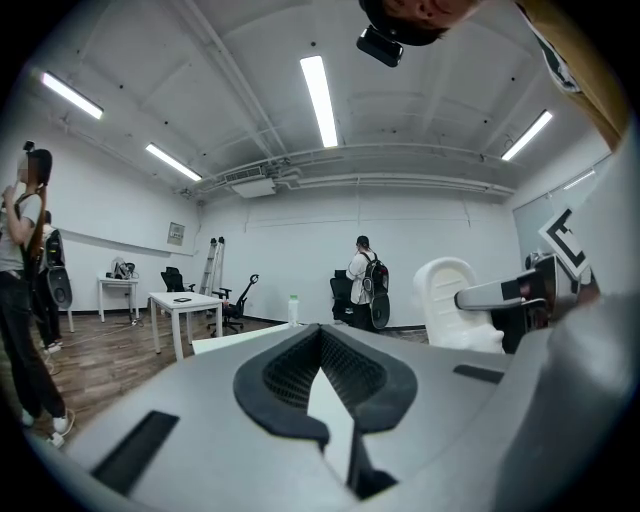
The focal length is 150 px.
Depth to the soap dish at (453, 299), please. ~15 cm
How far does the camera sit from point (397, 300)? ~264 cm
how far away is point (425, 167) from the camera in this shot ~271 cm
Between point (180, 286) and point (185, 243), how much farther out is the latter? ~99 cm
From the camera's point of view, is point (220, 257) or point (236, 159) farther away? Point (220, 257)
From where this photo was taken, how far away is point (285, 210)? ~339 cm
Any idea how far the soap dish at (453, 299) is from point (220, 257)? ~425 cm
